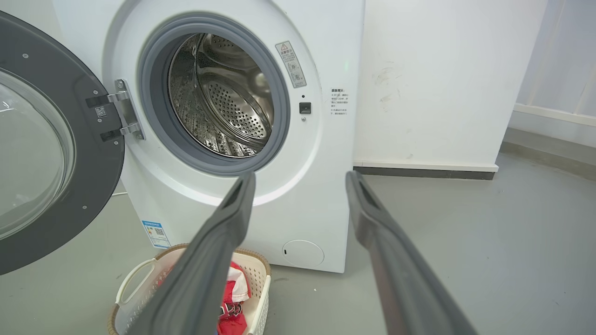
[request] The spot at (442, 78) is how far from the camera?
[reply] Estimated at 0.875 metres.
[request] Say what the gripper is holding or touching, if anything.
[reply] Nothing; it is empty.
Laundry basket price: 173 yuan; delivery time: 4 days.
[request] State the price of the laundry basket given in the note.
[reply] 173 yuan
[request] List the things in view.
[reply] A washing machine with an open door, a laundry basket with red and white fabric, gripper fingers, a white wall and a grey floor.
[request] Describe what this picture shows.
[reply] A robot gripper points toward a white front-loading washing machine with its round door open and a laundry basket holding red and white fabric in front of it on a grey floor.
